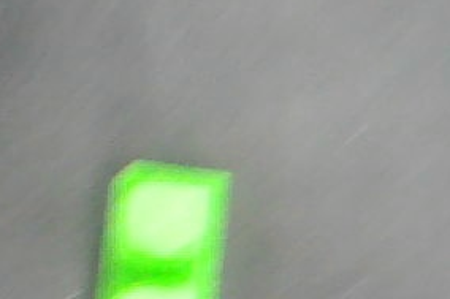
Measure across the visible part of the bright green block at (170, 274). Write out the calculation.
True size ≈ 4.2 cm
Endpoints: (98, 266), (221, 281)
Size in pixels = √((221 − 98)² + (281 − 266)²) = 124 px
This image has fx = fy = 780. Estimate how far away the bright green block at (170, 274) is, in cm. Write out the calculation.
Distance from the camera = focal length × true size ÷ size in pixels = 780 × 4.2 ÷ 124 = 26.4 cm
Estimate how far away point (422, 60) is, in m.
0.269
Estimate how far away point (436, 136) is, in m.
0.268
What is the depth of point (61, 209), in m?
0.267
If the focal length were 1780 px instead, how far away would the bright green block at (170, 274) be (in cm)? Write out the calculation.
Distance from the camera = focal length × true size ÷ size in pixels = 1780 × 4.2 ÷ 124 = 60.3 cm
